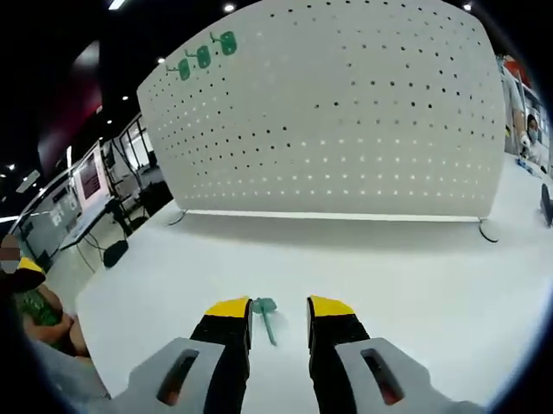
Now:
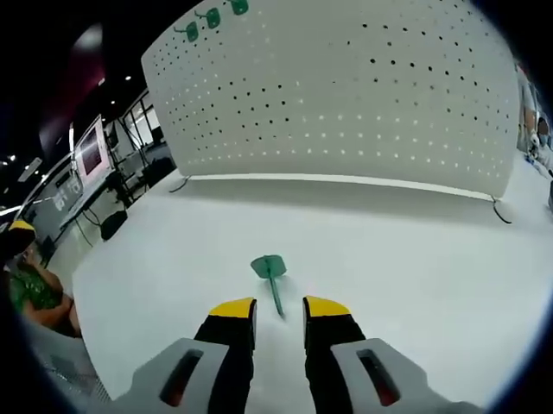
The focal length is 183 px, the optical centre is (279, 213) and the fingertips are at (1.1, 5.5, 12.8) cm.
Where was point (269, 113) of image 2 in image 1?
[260, 153]
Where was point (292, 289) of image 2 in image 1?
[282, 322]
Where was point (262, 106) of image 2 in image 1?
[253, 147]
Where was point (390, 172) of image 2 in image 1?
[377, 206]
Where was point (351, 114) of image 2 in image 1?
[338, 152]
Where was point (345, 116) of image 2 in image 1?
[332, 156]
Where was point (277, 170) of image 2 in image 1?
[270, 208]
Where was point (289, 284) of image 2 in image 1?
[280, 318]
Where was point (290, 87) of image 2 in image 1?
[280, 131]
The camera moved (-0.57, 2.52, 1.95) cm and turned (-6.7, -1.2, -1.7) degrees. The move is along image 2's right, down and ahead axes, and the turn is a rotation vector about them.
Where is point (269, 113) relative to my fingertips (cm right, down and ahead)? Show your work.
Same point in image 1: (260, 153)
Lens distortion: too large to triangulate
Depth by eye: about 24.0 cm
Right of the camera: about -1.5 cm
Down from the camera: about -14.8 cm
From the fingertips = (right, down, depth) - fingertips = (-1.5, -14.8, 24.0) - (1.1, 5.5, 12.8) = (-2.6, -20.3, 11.2) cm
Between the fingers? no
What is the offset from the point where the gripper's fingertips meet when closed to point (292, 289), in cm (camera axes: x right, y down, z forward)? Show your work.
Same point in image 1: (282, 322)
Lens distortion: too large to triangulate
Depth by eye: about 14.9 cm
Right of the camera: about 1.1 cm
Down from the camera: about 6.6 cm
From the fingertips = (right, down, depth) - fingertips = (1.1, 6.6, 14.9) - (1.1, 5.5, 12.8) = (0.0, 1.1, 2.1) cm
Between the fingers? no
